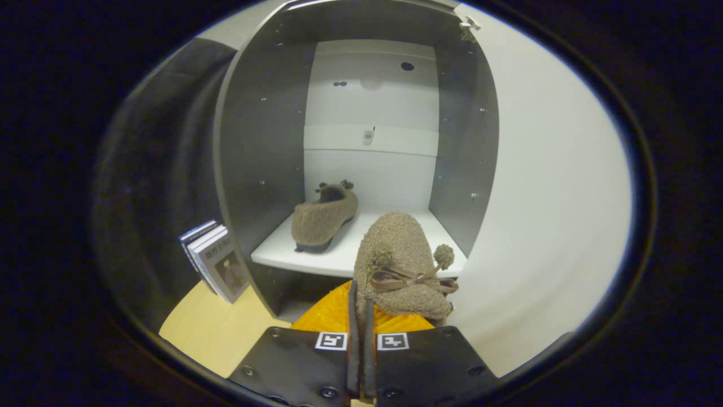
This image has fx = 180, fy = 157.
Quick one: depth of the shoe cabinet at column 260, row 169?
0.260 m
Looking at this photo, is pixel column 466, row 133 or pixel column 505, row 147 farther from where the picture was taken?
pixel column 466, row 133
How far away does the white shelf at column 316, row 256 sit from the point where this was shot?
0.252 m
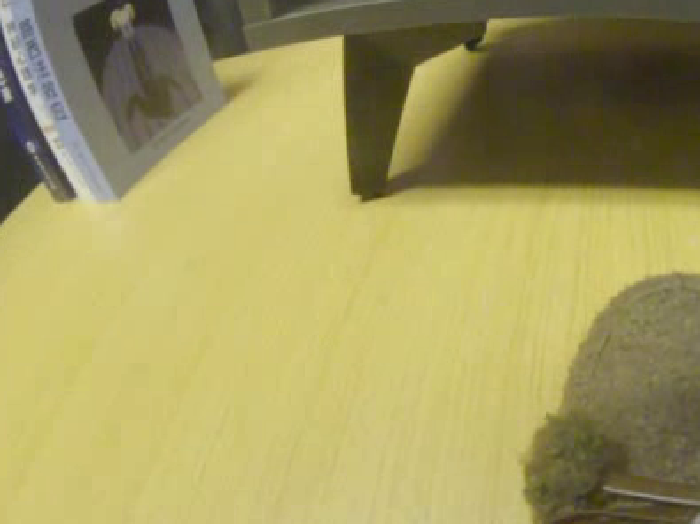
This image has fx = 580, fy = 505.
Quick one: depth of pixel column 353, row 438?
0.219 m
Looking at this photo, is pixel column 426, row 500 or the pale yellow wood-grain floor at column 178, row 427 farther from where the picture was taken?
the pale yellow wood-grain floor at column 178, row 427
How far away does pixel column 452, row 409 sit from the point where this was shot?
0.212 m
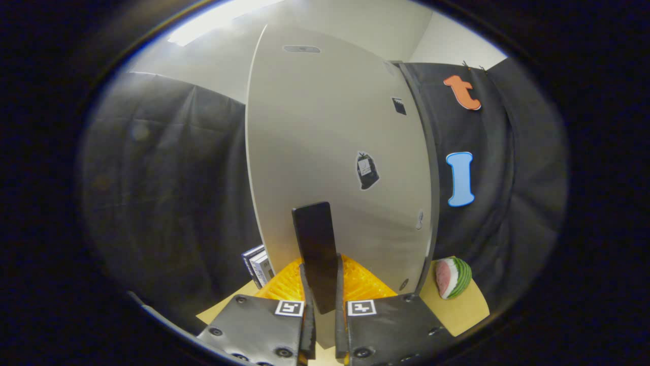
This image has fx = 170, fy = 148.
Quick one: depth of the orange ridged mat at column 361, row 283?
0.088 m
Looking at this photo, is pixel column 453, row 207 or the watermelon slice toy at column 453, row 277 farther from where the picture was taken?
pixel column 453, row 207
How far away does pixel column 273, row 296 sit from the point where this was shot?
0.074 m
